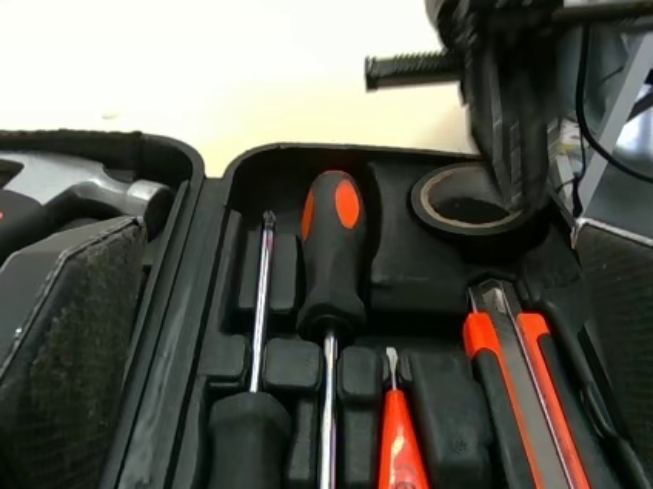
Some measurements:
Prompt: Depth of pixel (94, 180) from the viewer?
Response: About 23.5 centimeters.

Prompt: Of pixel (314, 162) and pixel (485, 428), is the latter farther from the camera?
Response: Nope.

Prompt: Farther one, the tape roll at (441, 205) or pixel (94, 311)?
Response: That would be the tape roll at (441, 205).

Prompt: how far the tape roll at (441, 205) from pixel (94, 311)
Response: 18.4 centimeters or so.

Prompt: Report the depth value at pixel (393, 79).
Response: I'd say 28.2 centimeters.

